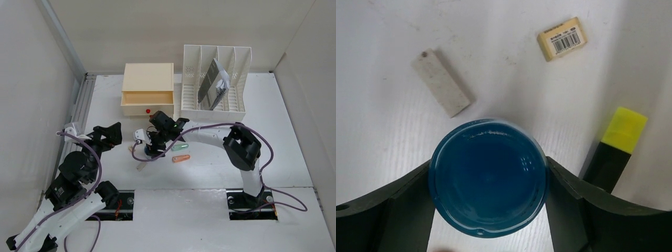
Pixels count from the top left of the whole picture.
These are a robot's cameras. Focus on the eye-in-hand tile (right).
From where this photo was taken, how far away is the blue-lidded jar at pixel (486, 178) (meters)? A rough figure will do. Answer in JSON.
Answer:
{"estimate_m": 0.12}
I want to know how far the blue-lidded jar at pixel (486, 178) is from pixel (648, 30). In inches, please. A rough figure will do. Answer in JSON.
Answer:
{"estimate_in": 7}
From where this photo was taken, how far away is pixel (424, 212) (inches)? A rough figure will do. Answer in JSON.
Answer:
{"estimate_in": 4}
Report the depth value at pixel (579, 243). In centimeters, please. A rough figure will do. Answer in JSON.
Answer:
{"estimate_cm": 8}
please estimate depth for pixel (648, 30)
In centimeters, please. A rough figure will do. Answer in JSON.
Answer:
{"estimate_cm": 19}
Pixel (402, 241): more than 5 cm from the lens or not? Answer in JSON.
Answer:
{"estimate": true}
